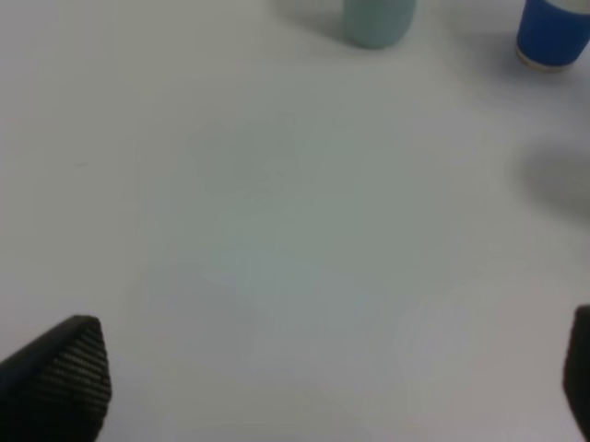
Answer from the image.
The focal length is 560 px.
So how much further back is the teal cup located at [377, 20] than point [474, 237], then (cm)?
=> about 8.7 cm
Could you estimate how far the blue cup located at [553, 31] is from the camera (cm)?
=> about 41.0 cm
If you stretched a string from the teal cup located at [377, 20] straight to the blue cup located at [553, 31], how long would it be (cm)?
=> about 12.8 cm
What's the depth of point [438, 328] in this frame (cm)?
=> about 31.1 cm
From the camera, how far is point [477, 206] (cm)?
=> about 36.8 cm
